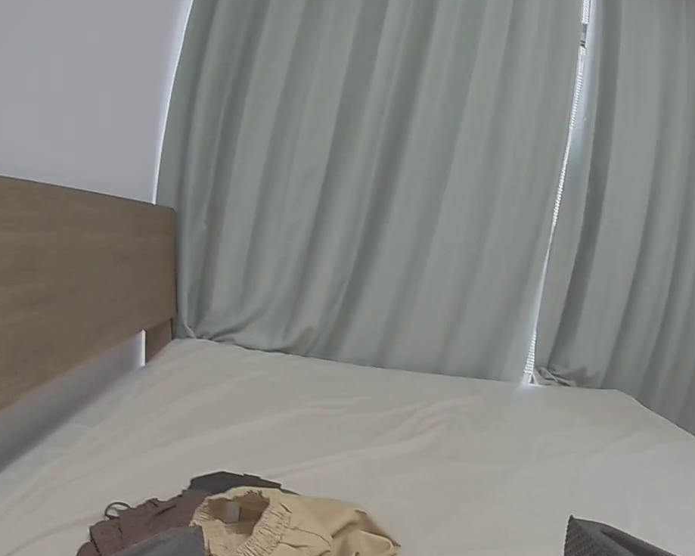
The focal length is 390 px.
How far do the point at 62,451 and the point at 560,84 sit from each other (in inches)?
76.42

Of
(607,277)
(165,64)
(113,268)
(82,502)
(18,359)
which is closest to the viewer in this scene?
(82,502)

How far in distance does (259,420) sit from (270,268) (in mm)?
664

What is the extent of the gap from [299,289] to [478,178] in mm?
793

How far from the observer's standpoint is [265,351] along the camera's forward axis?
4.700ft

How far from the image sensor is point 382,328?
1.496 m

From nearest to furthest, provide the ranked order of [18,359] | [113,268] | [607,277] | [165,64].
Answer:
1. [18,359]
2. [113,268]
3. [165,64]
4. [607,277]

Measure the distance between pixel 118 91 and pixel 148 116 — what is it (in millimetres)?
217

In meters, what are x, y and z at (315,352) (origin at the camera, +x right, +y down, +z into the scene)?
(-0.123, 0.284, 1.482)

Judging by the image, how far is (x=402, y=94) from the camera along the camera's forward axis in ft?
4.574

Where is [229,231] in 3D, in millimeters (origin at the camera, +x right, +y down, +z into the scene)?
(-421, -170, 1391)

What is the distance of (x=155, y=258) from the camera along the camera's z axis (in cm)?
120.3

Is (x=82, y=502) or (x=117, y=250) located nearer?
(x=82, y=502)

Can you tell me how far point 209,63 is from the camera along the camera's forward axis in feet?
4.221

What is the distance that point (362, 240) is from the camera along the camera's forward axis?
1.469m

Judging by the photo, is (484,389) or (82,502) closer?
(82,502)

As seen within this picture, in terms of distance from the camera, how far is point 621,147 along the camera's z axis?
139.0 centimetres

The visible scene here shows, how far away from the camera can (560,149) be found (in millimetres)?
1421

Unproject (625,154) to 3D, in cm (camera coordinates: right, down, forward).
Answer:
(114.5, -55.3, 139.5)

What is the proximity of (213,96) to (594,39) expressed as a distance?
1.553 metres

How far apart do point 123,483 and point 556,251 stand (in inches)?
62.81

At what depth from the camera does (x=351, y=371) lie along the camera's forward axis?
1354mm

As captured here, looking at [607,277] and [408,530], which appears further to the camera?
[607,277]
